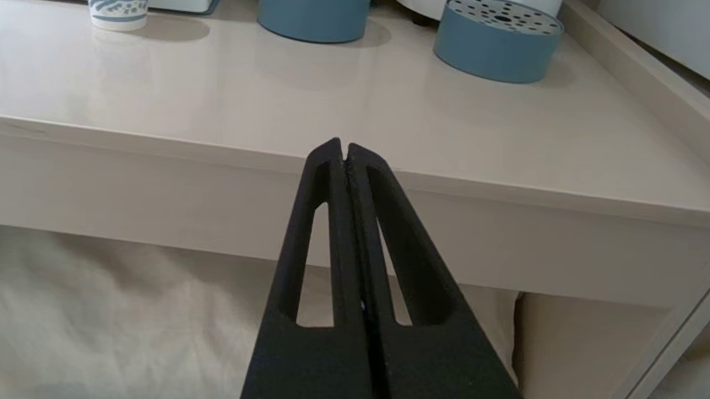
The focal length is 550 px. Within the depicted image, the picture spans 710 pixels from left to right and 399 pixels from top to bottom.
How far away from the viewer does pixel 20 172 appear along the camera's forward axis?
1.243ft

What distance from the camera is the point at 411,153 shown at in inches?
16.00

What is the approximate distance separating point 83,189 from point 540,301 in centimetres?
55.6

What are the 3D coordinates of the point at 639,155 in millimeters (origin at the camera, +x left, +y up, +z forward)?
(-224, 36, 462)

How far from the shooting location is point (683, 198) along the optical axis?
0.416 meters

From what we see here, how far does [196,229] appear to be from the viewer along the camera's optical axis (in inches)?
16.36

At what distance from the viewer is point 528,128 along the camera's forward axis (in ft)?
1.549

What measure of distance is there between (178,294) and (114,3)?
13.08 inches

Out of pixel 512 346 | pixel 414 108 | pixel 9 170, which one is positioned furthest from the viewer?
pixel 512 346

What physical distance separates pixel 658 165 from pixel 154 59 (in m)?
0.422

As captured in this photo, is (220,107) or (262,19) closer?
(220,107)

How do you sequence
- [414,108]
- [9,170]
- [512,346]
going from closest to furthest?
[9,170]
[414,108]
[512,346]

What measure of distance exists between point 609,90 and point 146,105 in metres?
0.449

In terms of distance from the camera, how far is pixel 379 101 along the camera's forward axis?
46.9cm

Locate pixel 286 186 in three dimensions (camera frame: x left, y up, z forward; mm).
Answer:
(50, 10, 390)

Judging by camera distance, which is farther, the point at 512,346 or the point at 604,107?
the point at 512,346

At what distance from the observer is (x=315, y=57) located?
0.527 m

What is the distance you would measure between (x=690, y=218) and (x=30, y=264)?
0.680m

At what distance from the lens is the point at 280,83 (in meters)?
0.466

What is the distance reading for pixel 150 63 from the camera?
1.495 feet

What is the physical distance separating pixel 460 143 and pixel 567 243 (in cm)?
10.8

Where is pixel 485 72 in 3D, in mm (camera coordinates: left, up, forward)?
(-125, 125, 550)
